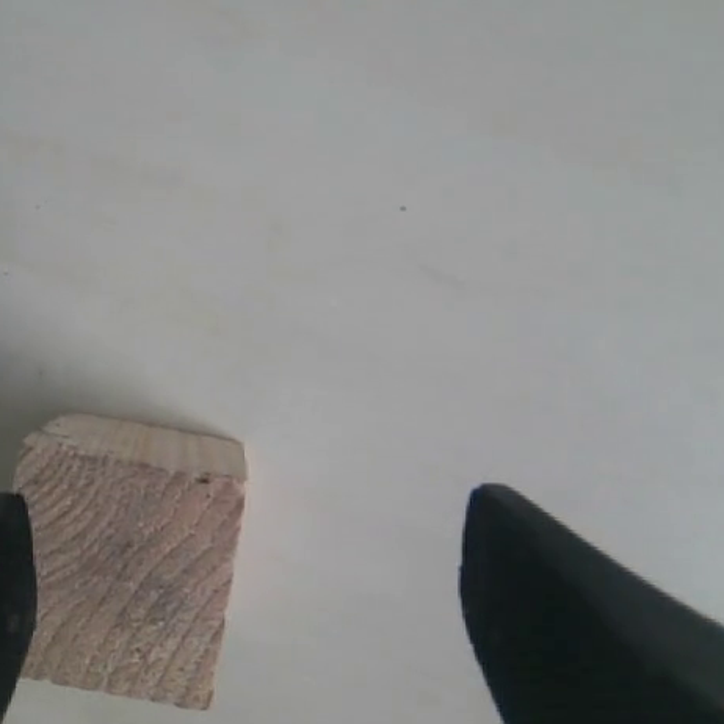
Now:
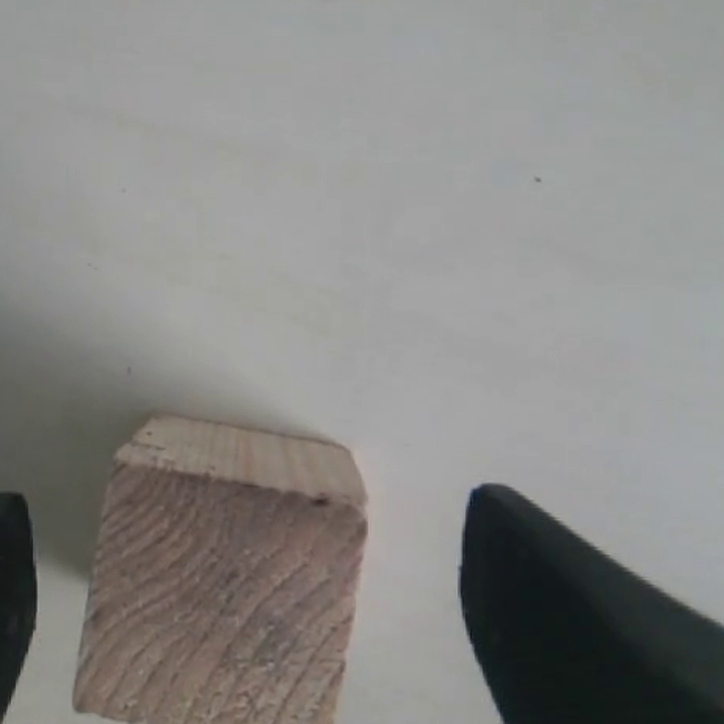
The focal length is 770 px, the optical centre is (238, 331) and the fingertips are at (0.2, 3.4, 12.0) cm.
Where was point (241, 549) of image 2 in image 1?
[135, 522]
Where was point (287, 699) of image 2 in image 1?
[175, 654]
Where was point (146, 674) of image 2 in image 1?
[50, 635]
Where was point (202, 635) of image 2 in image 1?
[100, 599]
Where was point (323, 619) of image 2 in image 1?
[206, 583]
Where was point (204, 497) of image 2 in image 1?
[103, 477]
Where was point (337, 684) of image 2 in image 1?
[218, 639]
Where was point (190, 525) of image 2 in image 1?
[90, 502]
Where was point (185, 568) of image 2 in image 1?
[85, 539]
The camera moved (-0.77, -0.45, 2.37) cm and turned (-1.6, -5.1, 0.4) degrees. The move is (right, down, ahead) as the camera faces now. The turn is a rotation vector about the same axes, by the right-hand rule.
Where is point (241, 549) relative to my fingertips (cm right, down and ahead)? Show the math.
Same point in image 1: (135, 522)
Lens distortion: small
Corrected for the turn = (135, 522) rotated by (1.6, 5.1, -0.4) degrees = (206, 498)
Disparity in y = 498 - 549 = -51 px
Pixels from centre = 498 - 331 = 167 px
Depth = (focal length × move down - pixels from centre × move ahead) / disparity = (770 × (-0.45) - 167 × 2.37) / (-51) = (-346.5 - 395.79) / (-51) = -742.29 / (-51) = 14.6 cm
Right of the camera = (x - centre x) × depth / focal length = (241 - 238) × 14.6 / 770 = 0.1 cm
Down from the camera = (y - centre y) × depth / focal length = (549 - 331) × 14.6 / 770 = 4.1 cm
From the fingertips = (right, down, depth) - fingertips = (0.1, 4.1, 14.6) - (0.2, 3.4, 12.0) = (-0.1, 0.7, 2.6) cm
Between the fingers? no
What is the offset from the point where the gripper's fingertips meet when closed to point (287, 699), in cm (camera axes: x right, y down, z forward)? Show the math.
Same point in image 1: (175, 654)
Lens distortion: small
Corrected for the turn = (175, 654) rotated by (1.6, 5.1, -0.4) degrees = (246, 628)
Disparity in y = 628 - 699 = -71 px
Pixels from centre = 628 - 331 = 297 px
Depth = (focal length × move down - pixels from centre × move ahead) / disparity = (770 × (-0.45) - 297 × 2.37) / (-71) = (-346.5 - 703.89) / (-71) = -1050.39 / (-71) = 14.8 cm
Right of the camera = (x - centre x) × depth / focal length = (287 - 238) × 14.8 / 770 = 0.9 cm
Down from the camera = (y - centre y) × depth / focal length = (699 - 331) × 14.8 / 770 = 7.1 cm
From the fingertips = (right, down, depth) - fingertips = (0.9, 7.1, 14.8) - (0.2, 3.4, 12.0) = (0.7, 3.7, 2.8) cm
Between the fingers? no
